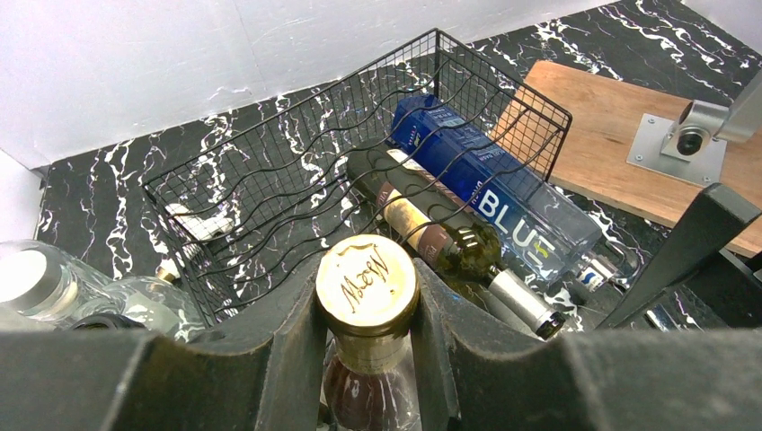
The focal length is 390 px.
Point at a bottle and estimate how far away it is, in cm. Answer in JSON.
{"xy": [456, 244], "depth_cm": 38.3}
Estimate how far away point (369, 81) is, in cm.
64.5
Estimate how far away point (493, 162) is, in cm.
42.8
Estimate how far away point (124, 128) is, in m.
0.611
